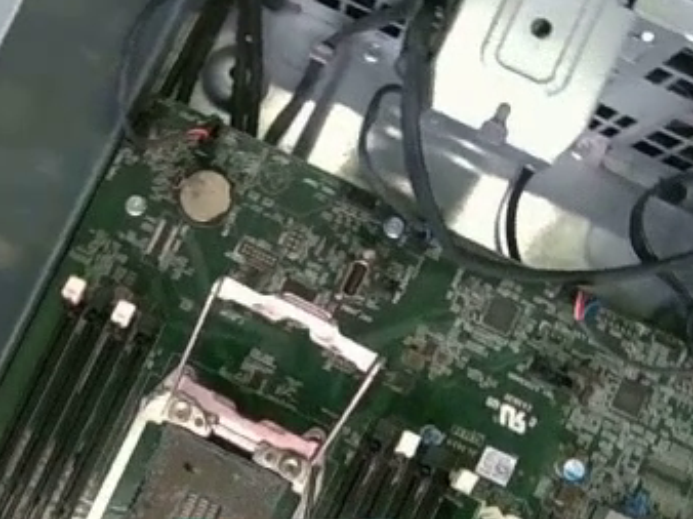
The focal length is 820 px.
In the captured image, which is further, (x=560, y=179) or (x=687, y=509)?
(x=560, y=179)

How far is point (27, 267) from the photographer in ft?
0.916

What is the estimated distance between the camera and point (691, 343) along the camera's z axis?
1.046 feet

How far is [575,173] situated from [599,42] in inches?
4.01

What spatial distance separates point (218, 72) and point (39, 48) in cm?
14.6

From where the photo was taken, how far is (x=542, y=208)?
34.5cm

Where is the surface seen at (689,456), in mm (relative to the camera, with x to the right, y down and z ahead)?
(130, 76, 324)

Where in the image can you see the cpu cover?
(275, 353)

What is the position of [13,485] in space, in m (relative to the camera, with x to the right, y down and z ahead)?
(-0.125, 0.085, 0.289)

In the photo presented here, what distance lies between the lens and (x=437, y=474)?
12.11 inches

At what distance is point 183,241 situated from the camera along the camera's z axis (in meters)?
0.313

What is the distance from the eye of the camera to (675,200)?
353 mm

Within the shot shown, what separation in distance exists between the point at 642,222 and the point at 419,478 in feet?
0.460

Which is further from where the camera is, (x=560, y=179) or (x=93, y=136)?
(x=560, y=179)

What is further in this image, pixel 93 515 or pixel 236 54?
pixel 236 54

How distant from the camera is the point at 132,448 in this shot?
29.9 centimetres

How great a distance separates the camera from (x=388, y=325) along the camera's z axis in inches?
12.52

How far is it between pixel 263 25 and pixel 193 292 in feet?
0.391
